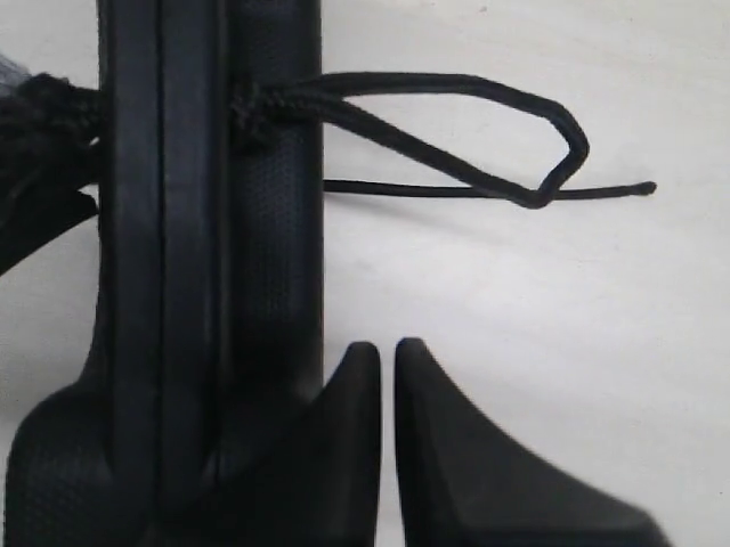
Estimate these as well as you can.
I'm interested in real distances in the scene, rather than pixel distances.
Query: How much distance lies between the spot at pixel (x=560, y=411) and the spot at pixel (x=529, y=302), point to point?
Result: approx. 7.0 centimeters
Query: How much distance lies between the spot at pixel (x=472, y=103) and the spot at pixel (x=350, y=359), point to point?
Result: approx. 27.2 centimeters
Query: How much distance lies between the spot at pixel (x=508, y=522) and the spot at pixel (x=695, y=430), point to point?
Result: approx. 37.7 centimeters
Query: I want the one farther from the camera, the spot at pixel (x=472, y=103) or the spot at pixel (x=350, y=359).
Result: the spot at pixel (x=472, y=103)
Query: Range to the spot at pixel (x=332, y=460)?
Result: approx. 7.1 centimeters
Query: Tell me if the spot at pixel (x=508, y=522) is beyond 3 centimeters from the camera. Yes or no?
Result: yes
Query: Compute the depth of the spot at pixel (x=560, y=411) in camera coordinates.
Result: approx. 34.7 centimeters
